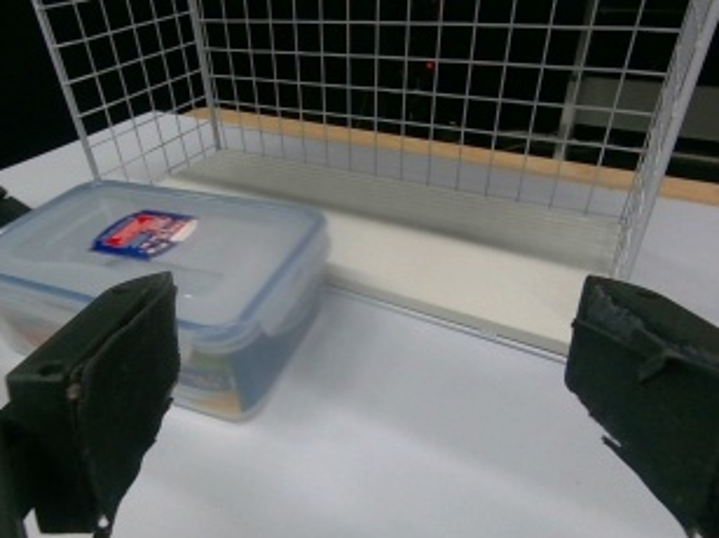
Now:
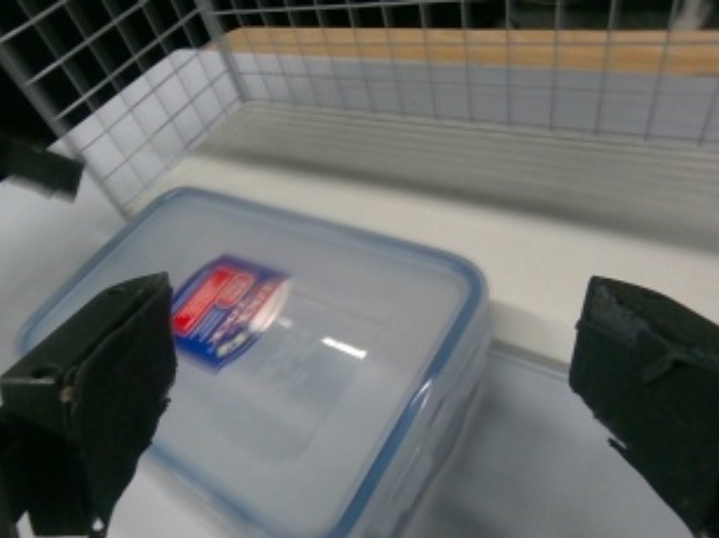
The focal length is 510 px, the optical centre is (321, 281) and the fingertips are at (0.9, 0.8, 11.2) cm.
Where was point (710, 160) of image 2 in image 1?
[555, 216]
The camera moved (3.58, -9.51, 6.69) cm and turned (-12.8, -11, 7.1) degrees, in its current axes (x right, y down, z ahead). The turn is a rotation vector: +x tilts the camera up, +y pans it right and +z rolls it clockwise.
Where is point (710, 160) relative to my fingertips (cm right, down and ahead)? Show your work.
Same point in image 1: (555, 216)
Lens distortion: small
Without the rotation = (555, 216) rotated by (12.8, 11, -7.1) degrees = (689, 37)
Disparity in y = 37 - 160 = -123 px
Pixels from centre = 37 - 281 = -244 px
Depth = (focal length * move down - pixels from centre * move ahead) / disparity = (510 * (-9.51) - (-244) * 6.69) / (-123) = (-4850.1 - (-1632.36)) / (-123) = -3217.74 / (-123) = 26.2 cm
Right of the camera ≈ 20.3 cm
Down from the camera ≈ -6.3 cm
From the fingertips = (right, down, depth) - fingertips = (20.3, -6.3, 26.2) - (0.9, 0.8, 11.2) = (19.4, -7.1, 15.0) cm
Would closing now pinch that exact spot? no
